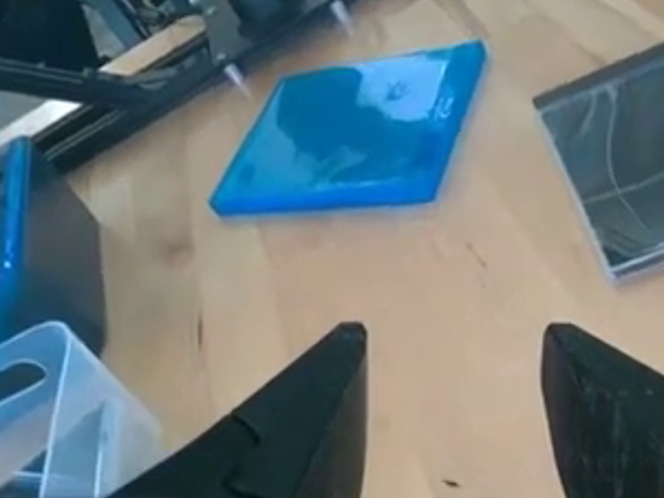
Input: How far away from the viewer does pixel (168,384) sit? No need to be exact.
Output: roughly 418 millimetres
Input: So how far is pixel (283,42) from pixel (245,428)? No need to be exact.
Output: roughly 596 millimetres
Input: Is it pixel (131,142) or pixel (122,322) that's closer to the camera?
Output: pixel (122,322)
